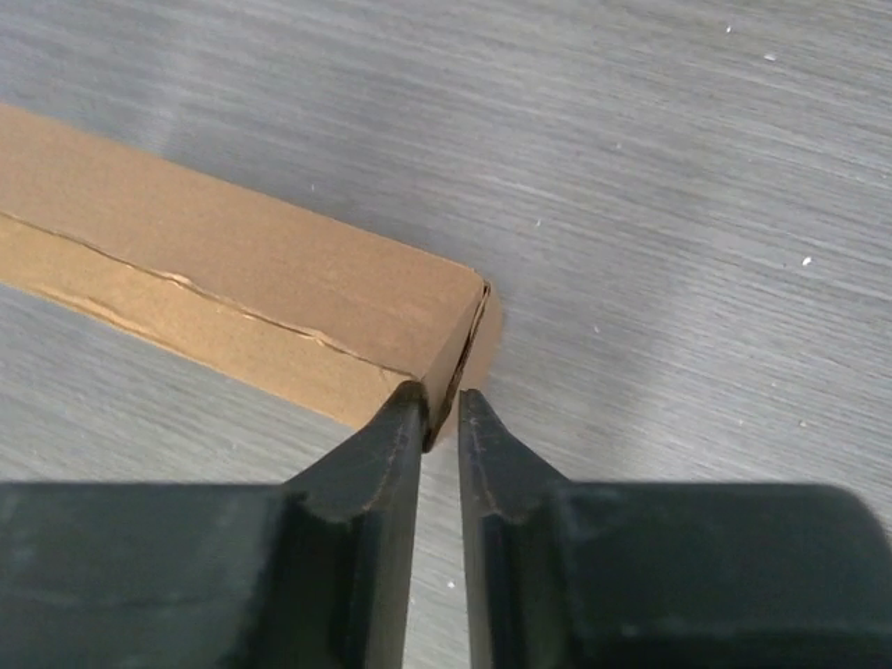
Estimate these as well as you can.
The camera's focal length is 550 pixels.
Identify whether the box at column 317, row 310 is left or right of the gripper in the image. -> Left
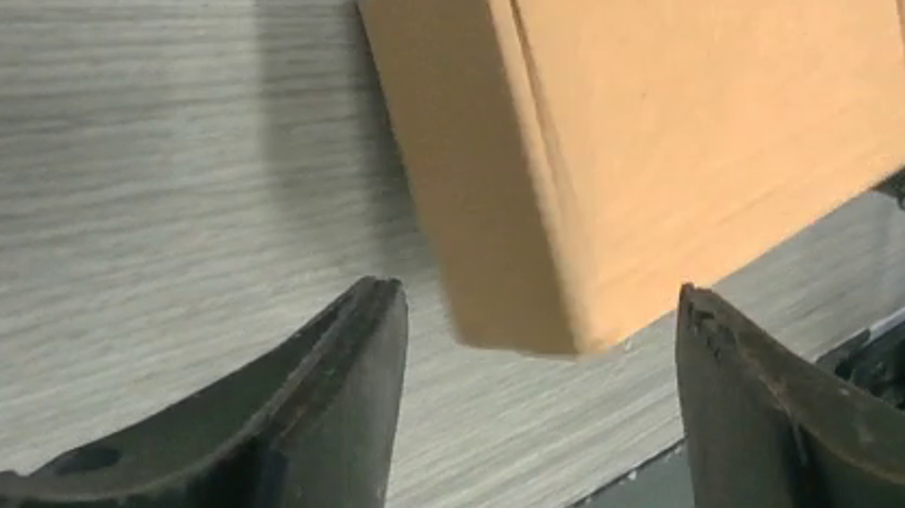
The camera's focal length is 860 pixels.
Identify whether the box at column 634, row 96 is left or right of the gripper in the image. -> Right
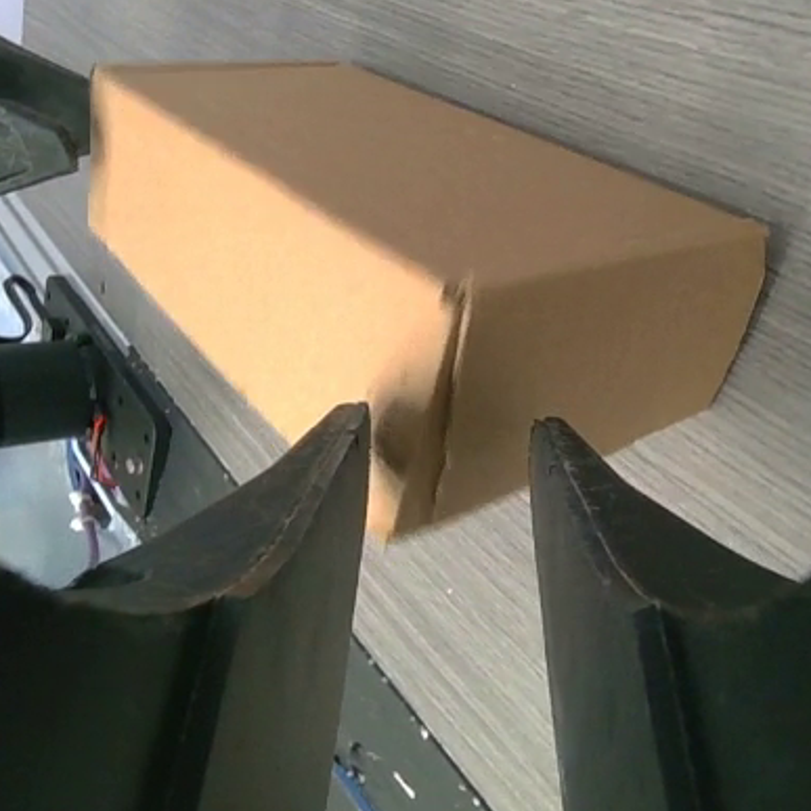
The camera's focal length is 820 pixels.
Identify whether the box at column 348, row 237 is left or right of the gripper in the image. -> Left
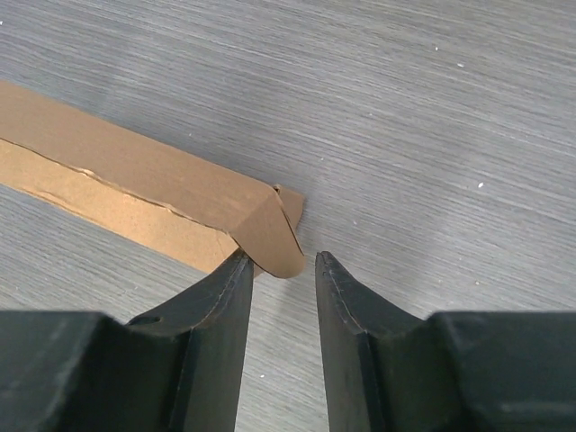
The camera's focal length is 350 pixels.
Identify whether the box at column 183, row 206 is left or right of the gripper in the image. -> Left
